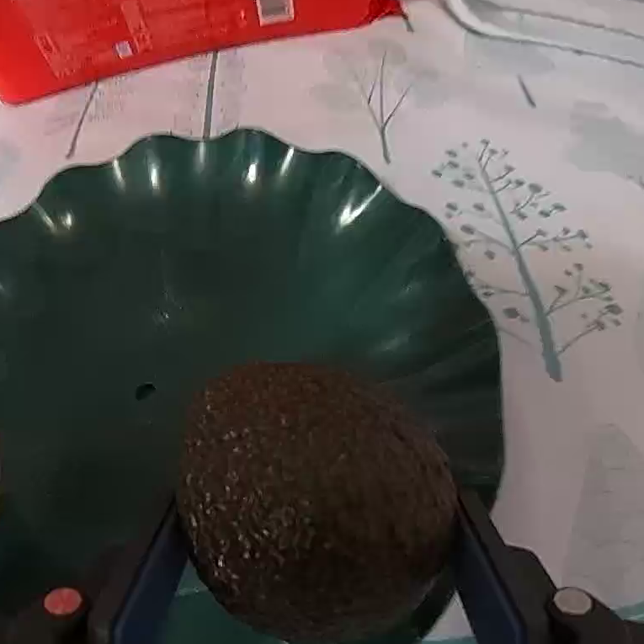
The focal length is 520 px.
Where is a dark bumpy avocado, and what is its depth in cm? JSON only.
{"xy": [316, 497], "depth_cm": 9.4}
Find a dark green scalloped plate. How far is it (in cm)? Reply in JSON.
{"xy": [176, 262], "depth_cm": 20.5}
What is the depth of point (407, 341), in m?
0.174
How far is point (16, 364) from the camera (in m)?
0.192
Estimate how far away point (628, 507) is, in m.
0.158
